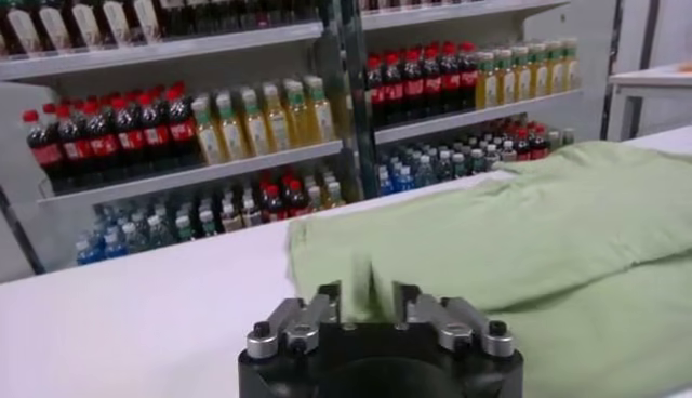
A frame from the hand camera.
### Hey, which is nearer the camera, the point at [44, 135] or the point at [439, 23]?
point at [44, 135]

### Distance of the point at [557, 128] from the lens (feet)? No need to be exact.
5

### Say which is nearer to the lens: the point at [184, 69] or the point at [361, 35].
point at [361, 35]

### Check whether the point at [130, 213] lies at a greater depth than the point at [98, 305].
Yes

